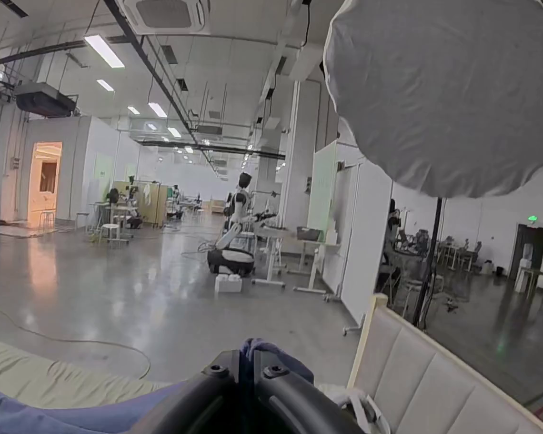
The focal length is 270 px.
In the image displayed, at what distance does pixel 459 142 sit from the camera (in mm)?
721

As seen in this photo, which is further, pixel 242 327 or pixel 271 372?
pixel 242 327

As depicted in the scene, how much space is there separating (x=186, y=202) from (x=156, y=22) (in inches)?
175.61

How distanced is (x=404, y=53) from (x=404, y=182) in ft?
1.48

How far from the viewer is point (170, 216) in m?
6.46

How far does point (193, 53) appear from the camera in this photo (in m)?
5.83

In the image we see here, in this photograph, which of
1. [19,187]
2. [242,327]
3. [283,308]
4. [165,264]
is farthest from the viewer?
[19,187]

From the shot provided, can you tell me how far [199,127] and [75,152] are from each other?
3.36 m

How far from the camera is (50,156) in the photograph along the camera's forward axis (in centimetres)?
551.9

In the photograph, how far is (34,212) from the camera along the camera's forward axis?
5.25 metres

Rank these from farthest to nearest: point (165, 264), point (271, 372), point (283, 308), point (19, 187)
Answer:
1. point (19, 187)
2. point (165, 264)
3. point (283, 308)
4. point (271, 372)

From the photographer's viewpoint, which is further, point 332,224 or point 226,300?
point 332,224

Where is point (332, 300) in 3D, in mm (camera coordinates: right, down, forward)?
(829, 1094, 3438)

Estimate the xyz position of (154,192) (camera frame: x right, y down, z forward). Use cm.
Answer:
(-292.4, -64.9, 639.3)

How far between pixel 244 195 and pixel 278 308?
1736 mm

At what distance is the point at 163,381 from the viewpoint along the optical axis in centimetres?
138.6

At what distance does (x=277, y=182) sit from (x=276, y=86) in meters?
2.50

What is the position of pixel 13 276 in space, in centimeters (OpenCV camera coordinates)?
(-324.6, 67.4, 230.3)

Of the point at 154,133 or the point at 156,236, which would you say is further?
the point at 154,133

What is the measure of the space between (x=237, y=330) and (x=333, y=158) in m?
2.65

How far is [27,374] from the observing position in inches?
22.12

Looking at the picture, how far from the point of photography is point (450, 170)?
0.79 m

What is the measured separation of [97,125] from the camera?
233.77 inches
